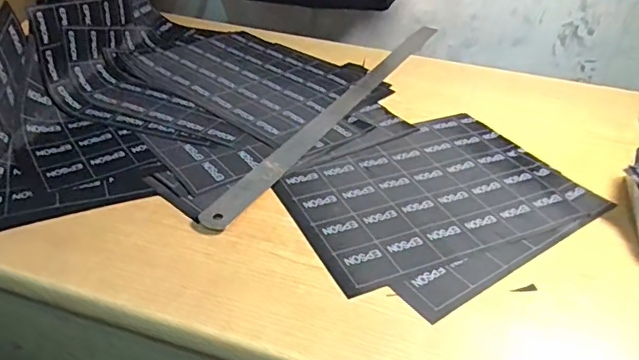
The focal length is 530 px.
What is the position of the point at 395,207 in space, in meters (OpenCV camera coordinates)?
(0.069, 0.025, 0.482)

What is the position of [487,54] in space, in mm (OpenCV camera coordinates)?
(294, -220, 928)

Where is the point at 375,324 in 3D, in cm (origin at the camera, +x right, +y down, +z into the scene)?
(4.0, 10.2, 37.2)

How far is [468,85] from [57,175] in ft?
1.653

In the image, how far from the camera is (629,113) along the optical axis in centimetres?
65.4

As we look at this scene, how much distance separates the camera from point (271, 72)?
0.711m

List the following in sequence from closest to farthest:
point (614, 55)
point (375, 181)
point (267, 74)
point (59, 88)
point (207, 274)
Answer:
point (207, 274), point (375, 181), point (59, 88), point (267, 74), point (614, 55)

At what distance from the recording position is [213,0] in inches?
37.43

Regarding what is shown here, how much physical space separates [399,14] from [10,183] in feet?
2.175

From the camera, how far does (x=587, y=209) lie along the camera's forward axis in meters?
0.491

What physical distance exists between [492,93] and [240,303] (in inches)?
18.34

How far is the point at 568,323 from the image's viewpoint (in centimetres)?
38.8

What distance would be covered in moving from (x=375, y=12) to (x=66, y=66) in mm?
517

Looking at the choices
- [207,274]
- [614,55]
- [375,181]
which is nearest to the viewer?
[207,274]

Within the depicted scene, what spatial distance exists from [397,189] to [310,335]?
193 millimetres

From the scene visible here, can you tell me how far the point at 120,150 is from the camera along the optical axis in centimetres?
53.1

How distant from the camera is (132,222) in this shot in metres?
0.441

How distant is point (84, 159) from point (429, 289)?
350mm

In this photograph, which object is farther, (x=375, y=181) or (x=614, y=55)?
(x=614, y=55)

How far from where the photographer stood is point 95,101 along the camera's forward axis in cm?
60.3

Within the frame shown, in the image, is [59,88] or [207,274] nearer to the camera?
[207,274]

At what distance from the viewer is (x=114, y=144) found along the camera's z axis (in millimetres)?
539
